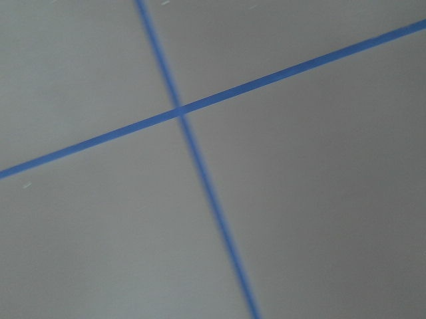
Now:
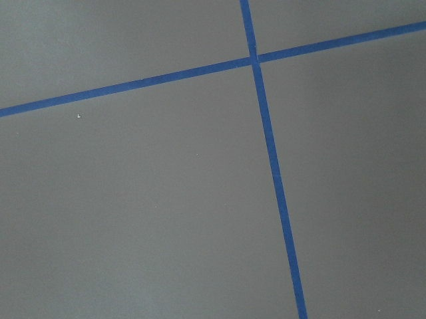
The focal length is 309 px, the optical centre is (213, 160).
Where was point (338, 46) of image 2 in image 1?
[260, 86]
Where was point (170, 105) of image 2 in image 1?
[109, 164]
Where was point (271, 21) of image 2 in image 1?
[191, 71]
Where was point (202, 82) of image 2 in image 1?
[135, 139]
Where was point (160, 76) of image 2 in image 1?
[96, 137]
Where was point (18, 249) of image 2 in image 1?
out of view
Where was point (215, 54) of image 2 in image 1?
[143, 110]
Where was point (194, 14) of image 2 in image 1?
[118, 75]
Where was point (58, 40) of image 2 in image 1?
out of view
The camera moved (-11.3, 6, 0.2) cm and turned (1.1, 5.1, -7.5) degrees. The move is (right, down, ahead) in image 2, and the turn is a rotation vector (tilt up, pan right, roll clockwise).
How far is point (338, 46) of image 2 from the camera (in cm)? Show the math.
Match in image 1: (260, 86)
Lens distortion: small
Corrected for the turn = (260, 86) rotated by (-1.1, -5.1, 7.5) degrees = (241, 98)
Shift in x = 241 - 338 = -97 px
Pixels from centre = 241 - 213 = 28 px
Depth = (focal length · move right - pixels from centre · move ahead) / shift = (309 · (-11.3) - 28 · 0.2) / (-97) = (-3491.7 - 5.6) / (-97) = -3497.3 / (-97) = 36.1 cm
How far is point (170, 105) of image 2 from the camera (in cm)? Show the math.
Match in image 1: (109, 164)
Lens distortion: small
Corrected for the turn = (109, 164) rotated by (-1.1, -5.1, 7.5) degrees = (77, 154)
Shift in x = 77 - 170 = -93 px
Pixels from centre = 77 - 213 = -136 px
Depth = (focal length · move right - pixels from centre · move ahead) / shift = (309 · (-11.3) - (-136) · 0.2) / (-93) = (-3491.7 - (-27.2)) / (-93) = -3464.5 / (-93) = 37.3 cm
